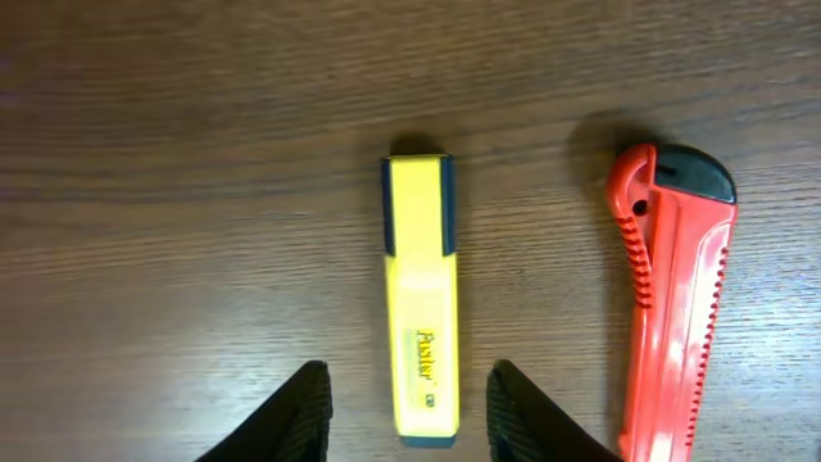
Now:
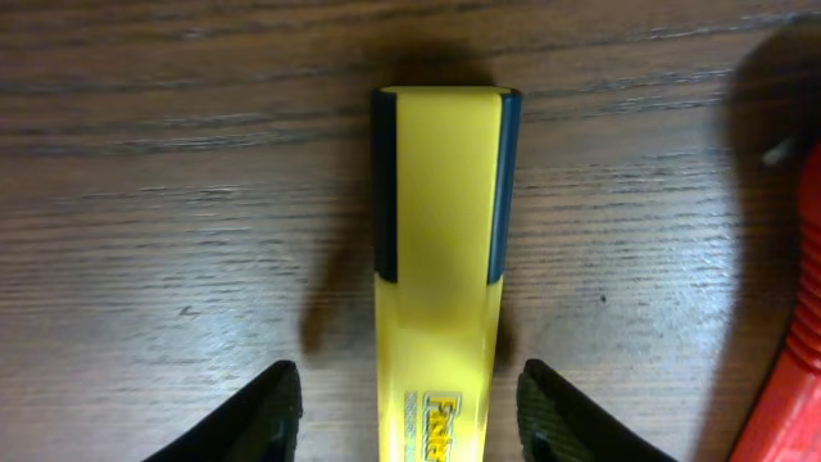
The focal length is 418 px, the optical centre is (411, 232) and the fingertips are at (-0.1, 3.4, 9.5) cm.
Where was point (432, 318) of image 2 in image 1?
[416, 279]
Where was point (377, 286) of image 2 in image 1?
[385, 259]
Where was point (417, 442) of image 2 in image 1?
[414, 363]
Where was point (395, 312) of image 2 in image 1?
[396, 274]
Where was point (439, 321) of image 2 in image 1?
[420, 279]
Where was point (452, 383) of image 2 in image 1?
[431, 320]
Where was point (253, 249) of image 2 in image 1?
[318, 246]
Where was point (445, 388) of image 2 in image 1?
[428, 325]
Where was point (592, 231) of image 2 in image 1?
[509, 229]
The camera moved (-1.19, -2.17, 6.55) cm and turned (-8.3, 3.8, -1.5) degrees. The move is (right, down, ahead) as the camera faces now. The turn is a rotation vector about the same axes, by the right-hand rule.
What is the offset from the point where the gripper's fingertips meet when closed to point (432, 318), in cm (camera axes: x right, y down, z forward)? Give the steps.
In image 1: (416, 279)
Lens distortion: small
With the camera's turn undone = (416, 279) rotated by (8.3, -3.8, 1.5) degrees = (388, 218)
Shift in y = 218 - 318 = -100 px
Pixels from centre = 218 - 232 = -14 px
Depth = (focal length * move down - pixels from centre * move ahead) / shift = (418 * (-2.17) - (-14) * 6.55) / (-100) = (-907.06 - (-91.7)) / (-100) = -815.36 / (-100) = 8.2 cm
Right of the camera = (x - centre x) * depth / focal length = (432 - 411) * 8.2 / 418 = 0.4 cm
Down from the camera = (y - centre y) * depth / focal length = (318 - 232) * 8.2 / 418 = 1.7 cm
From the fingertips = (right, down, depth) - fingertips = (0.4, 1.7, 8.2) - (-0.1, 3.4, 9.5) = (0.5, -1.7, -1.3) cm
Between the fingers? no
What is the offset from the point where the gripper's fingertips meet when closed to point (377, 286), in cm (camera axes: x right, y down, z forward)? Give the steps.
In image 1: (385, 259)
Lens distortion: small
With the camera's turn undone = (385, 259) rotated by (8.3, -3.8, 1.5) degrees = (357, 197)
Shift in y = 197 - 286 = -89 px
Pixels from centre = 197 - 232 = -35 px
Depth = (focal length * move down - pixels from centre * move ahead) / shift = (418 * (-2.17) - (-35) * 6.55) / (-89) = (-907.06 - (-229.25)) / (-89) = -677.81 / (-89) = 7.6 cm
Right of the camera = (x - centre x) * depth / focal length = (377 - 411) * 7.6 / 418 = -0.6 cm
Down from the camera = (y - centre y) * depth / focal length = (286 - 232) * 7.6 / 418 = 1.0 cm
From the fingertips = (right, down, depth) - fingertips = (-0.6, 1.0, 7.6) - (-0.1, 3.4, 9.5) = (-0.5, -2.4, -1.9) cm
Between the fingers? no
